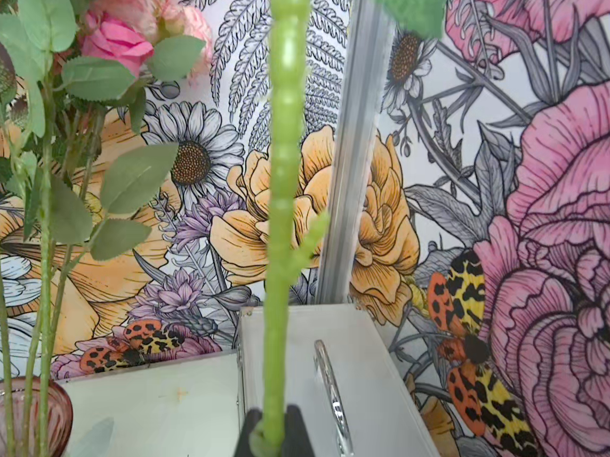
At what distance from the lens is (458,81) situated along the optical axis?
0.331 meters

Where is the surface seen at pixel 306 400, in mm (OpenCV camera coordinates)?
(-1, 150, 341)

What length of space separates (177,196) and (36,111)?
0.278 meters

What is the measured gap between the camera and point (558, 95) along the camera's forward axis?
253 mm

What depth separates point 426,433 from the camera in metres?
0.332

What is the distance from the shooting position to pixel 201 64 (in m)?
0.387

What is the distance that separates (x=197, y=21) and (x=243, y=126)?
132 millimetres

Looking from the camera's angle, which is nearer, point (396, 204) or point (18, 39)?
point (18, 39)

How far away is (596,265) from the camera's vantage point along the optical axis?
0.243m

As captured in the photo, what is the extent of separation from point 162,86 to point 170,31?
81 millimetres

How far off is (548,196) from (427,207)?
0.413 ft

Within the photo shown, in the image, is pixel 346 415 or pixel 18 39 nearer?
pixel 18 39

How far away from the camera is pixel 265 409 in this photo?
8.1cm

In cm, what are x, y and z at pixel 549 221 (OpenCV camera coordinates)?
(16.8, -0.5, 26.8)

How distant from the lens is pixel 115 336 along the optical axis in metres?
0.520

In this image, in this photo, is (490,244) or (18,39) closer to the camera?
(18,39)

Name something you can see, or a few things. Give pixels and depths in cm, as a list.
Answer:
- pink flower stem (280, 217): 7.0 cm

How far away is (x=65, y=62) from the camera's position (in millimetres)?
194
